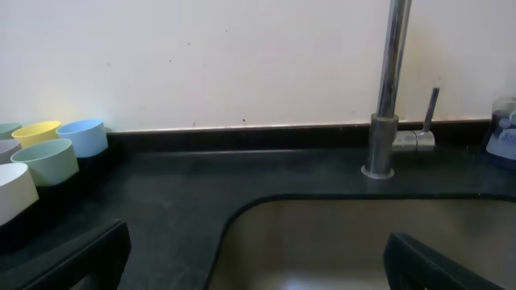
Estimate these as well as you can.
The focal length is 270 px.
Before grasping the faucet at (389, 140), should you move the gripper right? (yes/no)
yes
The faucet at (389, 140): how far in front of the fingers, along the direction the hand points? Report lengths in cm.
26.7 cm
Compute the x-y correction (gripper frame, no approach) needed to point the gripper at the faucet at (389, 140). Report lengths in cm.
18.6 cm to the right, then 9.6 cm down
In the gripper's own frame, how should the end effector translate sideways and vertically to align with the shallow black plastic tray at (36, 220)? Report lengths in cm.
29.7 cm to the left, then 17.8 cm down
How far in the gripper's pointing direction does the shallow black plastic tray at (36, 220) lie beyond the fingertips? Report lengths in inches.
7.2 in
